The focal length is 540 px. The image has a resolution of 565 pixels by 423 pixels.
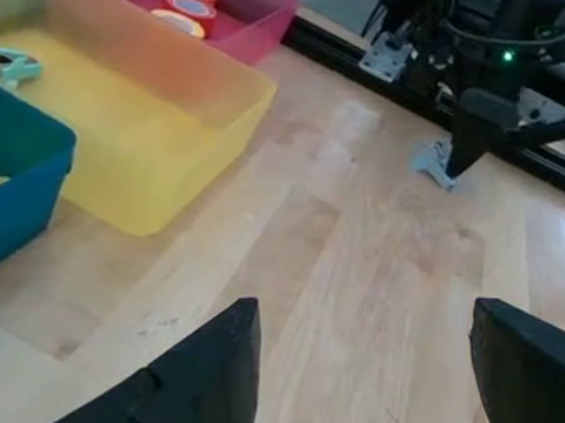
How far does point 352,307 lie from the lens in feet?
1.28

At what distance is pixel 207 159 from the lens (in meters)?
0.38

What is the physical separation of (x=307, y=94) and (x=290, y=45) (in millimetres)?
122

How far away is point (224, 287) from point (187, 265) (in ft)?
0.09

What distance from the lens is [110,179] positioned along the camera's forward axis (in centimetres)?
34.3

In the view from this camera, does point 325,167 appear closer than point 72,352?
No

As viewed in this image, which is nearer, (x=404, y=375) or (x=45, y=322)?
(x=45, y=322)

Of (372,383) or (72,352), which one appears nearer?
(72,352)

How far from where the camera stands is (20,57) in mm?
457

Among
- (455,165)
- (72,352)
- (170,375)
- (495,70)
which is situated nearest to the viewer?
(170,375)

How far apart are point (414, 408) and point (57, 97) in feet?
1.21

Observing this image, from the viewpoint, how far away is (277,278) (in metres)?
0.39

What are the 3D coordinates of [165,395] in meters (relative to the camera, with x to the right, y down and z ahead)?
(-0.014, 0.023, 0.067)

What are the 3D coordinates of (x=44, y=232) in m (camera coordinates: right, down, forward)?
(-0.149, 0.013, 0.346)

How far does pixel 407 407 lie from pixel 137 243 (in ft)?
0.68

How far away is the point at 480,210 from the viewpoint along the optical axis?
1.850ft

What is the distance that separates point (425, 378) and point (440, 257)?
0.467 ft

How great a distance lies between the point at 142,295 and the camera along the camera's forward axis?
33.5 cm

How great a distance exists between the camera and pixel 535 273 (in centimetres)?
50.8

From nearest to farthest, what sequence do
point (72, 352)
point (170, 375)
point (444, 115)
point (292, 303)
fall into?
1. point (170, 375)
2. point (72, 352)
3. point (292, 303)
4. point (444, 115)

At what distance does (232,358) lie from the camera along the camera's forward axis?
3.21 inches

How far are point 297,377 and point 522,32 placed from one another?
1.249ft

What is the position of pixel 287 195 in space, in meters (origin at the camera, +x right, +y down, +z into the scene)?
(0.005, -0.013, 0.464)
